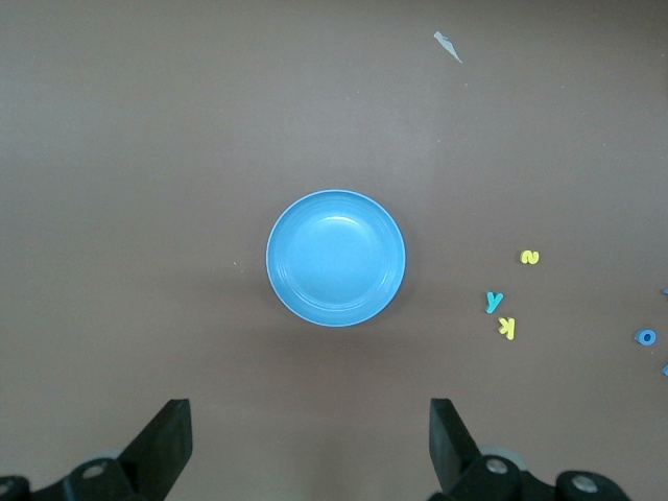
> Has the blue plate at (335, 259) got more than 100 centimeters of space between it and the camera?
no
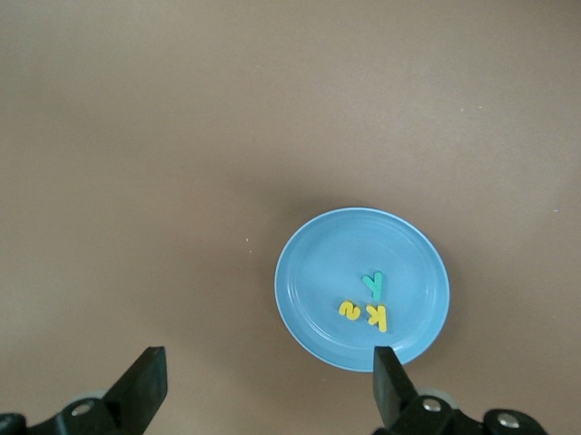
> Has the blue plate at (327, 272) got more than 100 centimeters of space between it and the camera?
no
